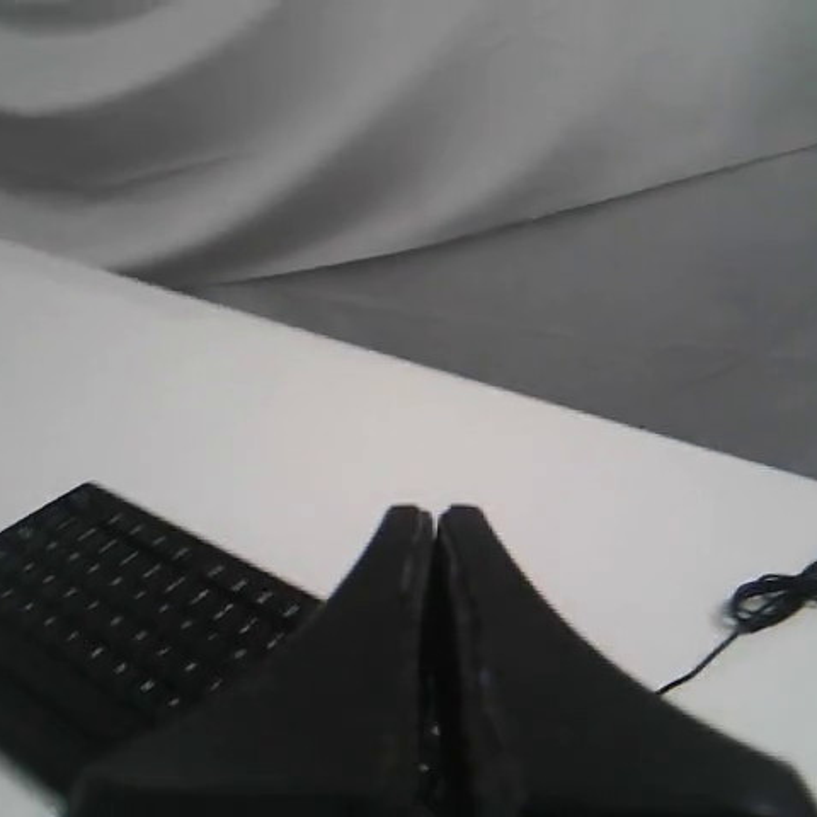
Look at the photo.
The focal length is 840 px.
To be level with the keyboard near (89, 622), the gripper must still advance 10.7 inches.
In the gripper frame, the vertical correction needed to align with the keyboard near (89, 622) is 8.0 inches down.
